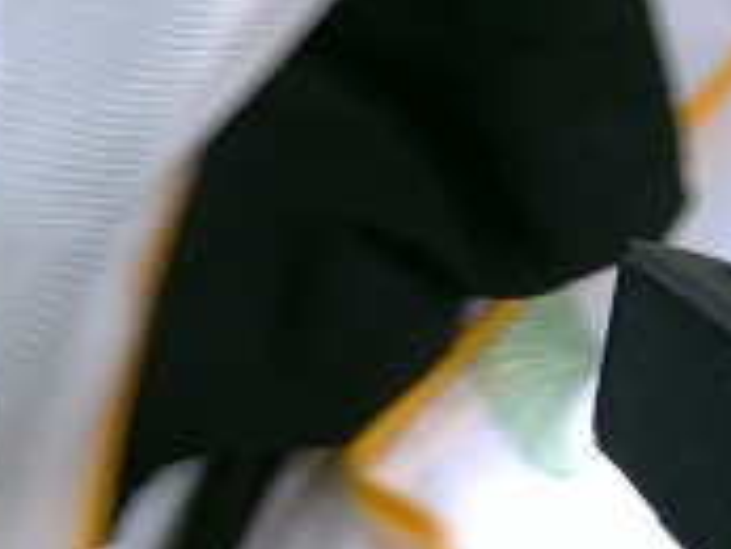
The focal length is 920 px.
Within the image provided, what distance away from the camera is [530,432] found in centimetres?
19.5

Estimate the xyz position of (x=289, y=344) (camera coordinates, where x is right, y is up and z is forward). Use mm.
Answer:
(-14, -12, 163)

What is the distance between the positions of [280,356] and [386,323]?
0.071 ft

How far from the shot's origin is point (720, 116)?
0.242m

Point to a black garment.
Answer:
(428, 171)

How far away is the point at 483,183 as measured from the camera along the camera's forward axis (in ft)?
0.594

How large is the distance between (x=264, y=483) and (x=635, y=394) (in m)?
0.088

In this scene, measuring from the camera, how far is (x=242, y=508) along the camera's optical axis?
0.168 m

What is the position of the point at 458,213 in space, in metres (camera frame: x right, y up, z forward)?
(0.017, 0.012, 0.179)

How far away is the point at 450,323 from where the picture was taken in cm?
18.4

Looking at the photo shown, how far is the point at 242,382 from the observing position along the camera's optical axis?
160 millimetres

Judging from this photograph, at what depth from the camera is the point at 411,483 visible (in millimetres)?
185

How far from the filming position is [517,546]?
7.24 inches

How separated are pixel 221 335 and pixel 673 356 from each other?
8.2 cm
